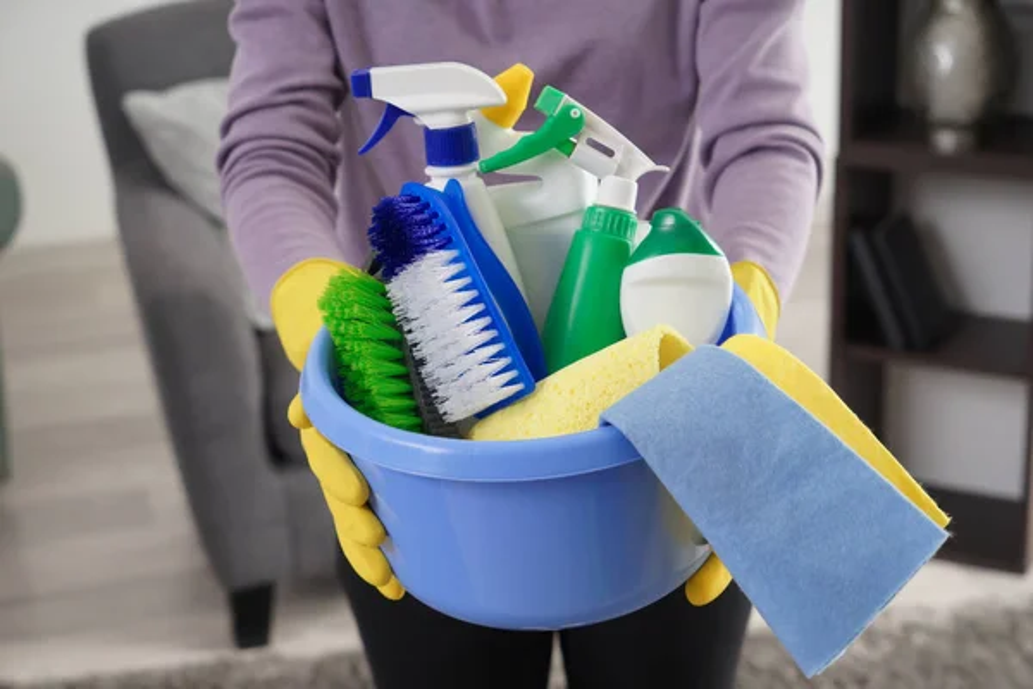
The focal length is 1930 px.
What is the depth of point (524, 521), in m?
1.22
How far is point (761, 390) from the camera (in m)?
1.20
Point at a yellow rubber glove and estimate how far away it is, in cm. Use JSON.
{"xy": [315, 445], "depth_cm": 134.6}
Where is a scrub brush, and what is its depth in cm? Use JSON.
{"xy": [446, 307], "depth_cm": 126.0}
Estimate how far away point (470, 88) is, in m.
1.26
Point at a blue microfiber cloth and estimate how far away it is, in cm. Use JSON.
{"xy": [779, 502], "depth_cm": 119.5}
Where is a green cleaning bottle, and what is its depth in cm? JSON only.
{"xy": [598, 228], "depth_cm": 128.6}
